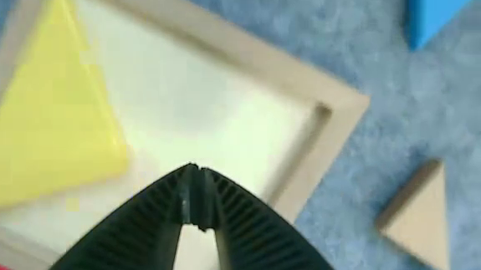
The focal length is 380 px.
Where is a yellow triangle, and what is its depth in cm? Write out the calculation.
Pixel: (54, 138)
Opposite edges: (1, 99), (126, 155)
Size in pixels = sqrt((126 - 1)**2 + (155 - 99)**2) = 137 px
Physical size ~ 4.6 cm
Distance from the camera = focal length * physical size / size in pixels = 380 * 4.6 / 137 = 12.8 cm
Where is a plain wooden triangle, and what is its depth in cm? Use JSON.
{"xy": [412, 221], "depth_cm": 13.8}
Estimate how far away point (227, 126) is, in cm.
13.8
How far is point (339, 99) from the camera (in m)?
0.133
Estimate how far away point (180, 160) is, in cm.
14.0
